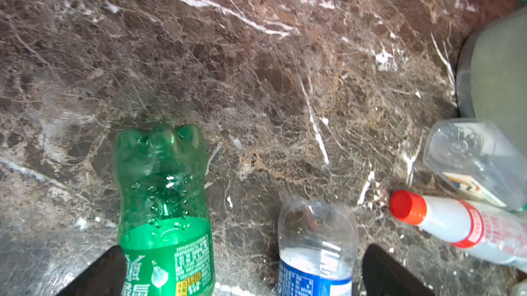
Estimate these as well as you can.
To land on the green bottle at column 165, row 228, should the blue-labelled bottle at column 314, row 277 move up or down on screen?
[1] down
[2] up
2
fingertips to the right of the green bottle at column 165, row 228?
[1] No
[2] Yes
2
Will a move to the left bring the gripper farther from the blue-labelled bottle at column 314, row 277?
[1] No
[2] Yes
2
